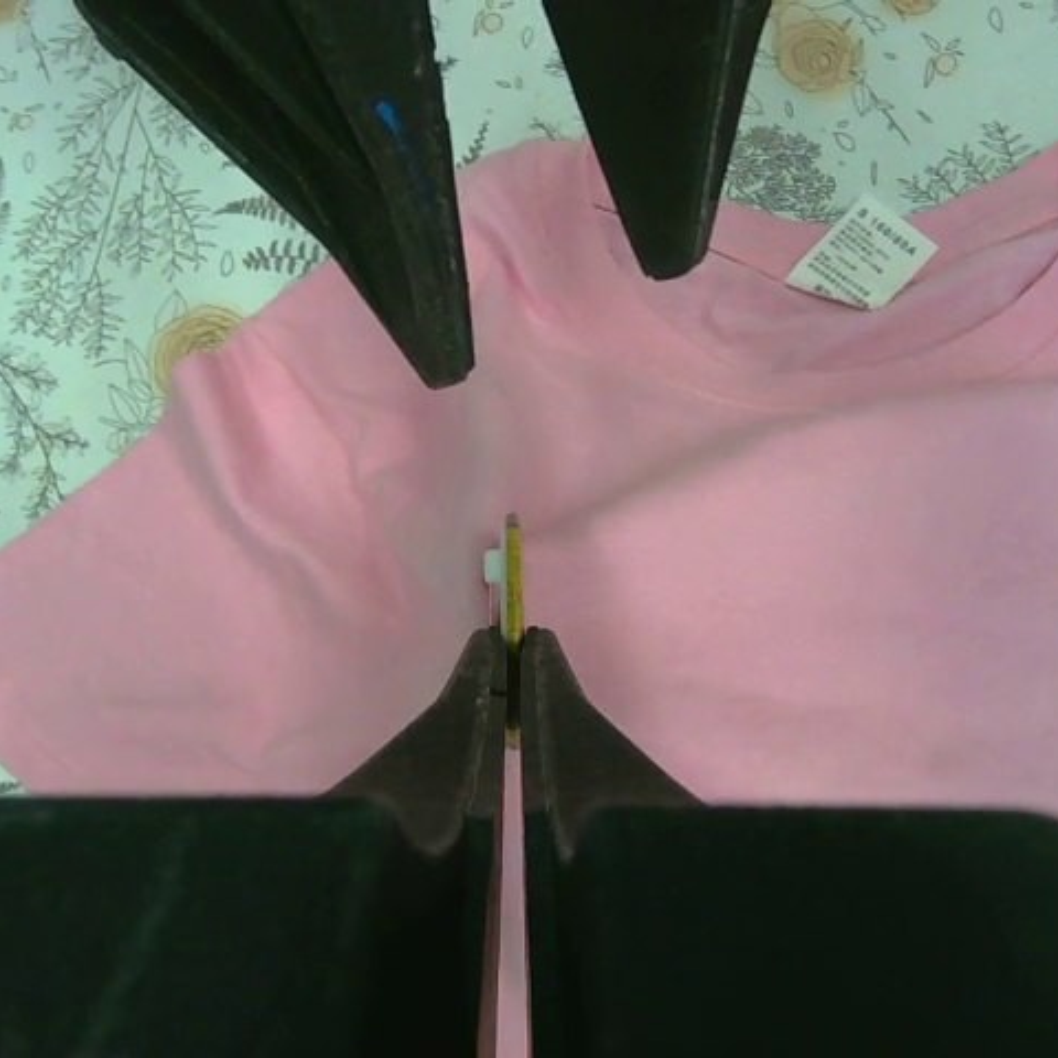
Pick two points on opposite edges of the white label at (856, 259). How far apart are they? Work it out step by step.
True size ≈ 3.0 cm
Edge pixels: (829, 234), (893, 294)
Size in the image = √((893 − 829)² + (294 − 234)²) = 88 px
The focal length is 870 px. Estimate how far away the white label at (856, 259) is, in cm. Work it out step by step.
Depth = focal length × true size ÷ size in the image = 870 × 3.0 ÷ 88 = 29.7 cm
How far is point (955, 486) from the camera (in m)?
0.272
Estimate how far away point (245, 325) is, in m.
0.299
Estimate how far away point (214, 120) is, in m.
0.126
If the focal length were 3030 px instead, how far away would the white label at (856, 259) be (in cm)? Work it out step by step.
Depth = focal length × true size ÷ size in the image = 3030 × 3.0 ÷ 88 = 103.3 cm
